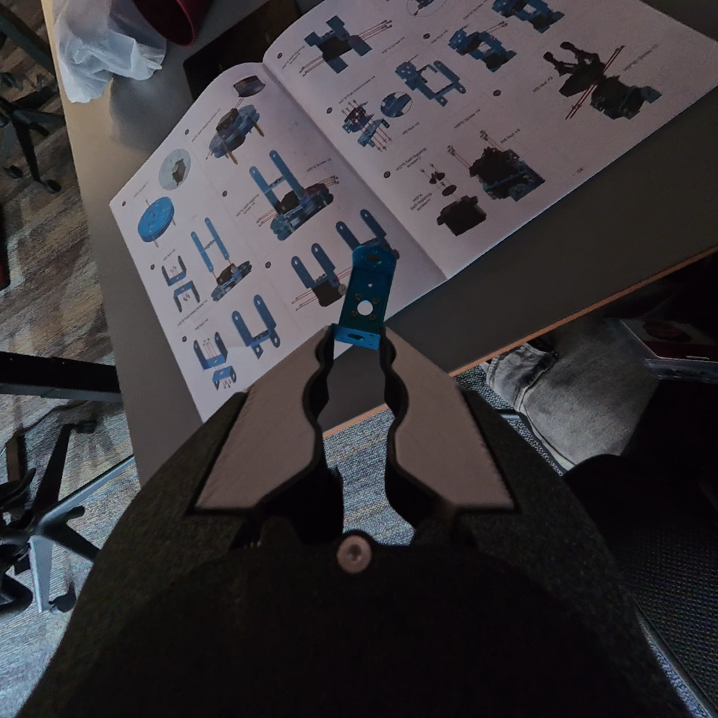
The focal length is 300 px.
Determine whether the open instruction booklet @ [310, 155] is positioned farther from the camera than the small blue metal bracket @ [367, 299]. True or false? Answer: True
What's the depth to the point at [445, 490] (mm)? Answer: 66
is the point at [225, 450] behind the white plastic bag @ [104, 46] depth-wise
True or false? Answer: False
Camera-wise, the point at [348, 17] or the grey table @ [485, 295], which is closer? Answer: grey table @ [485, 295]
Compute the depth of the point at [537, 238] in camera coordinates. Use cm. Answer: 19
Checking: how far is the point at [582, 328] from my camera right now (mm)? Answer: 371
